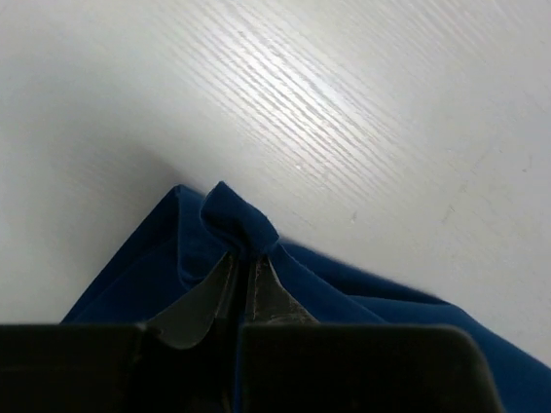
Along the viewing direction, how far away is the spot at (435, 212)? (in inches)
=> Around 9.9 in.
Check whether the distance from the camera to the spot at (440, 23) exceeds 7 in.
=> Yes.
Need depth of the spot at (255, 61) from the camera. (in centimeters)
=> 21.3 cm, roughly.
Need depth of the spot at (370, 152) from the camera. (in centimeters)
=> 23.5 cm.
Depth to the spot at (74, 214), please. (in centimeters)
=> I'd say 21.4 cm.
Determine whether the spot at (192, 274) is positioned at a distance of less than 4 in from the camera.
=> No.
